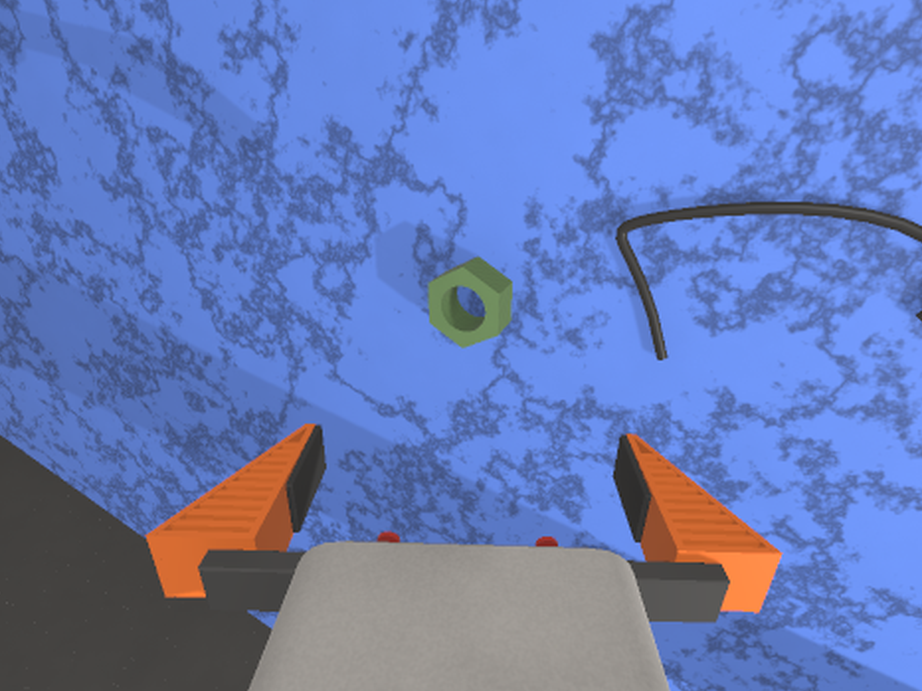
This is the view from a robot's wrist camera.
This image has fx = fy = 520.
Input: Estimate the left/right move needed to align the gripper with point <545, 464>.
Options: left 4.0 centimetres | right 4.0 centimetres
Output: right 4.0 centimetres
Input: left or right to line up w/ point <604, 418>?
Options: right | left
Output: right
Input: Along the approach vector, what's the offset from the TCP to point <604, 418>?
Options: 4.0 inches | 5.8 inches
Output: 4.0 inches
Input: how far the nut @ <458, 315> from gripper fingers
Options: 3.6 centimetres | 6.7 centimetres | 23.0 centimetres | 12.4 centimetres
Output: 12.4 centimetres
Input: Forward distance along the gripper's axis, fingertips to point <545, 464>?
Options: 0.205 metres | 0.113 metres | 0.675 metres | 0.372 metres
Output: 0.113 metres
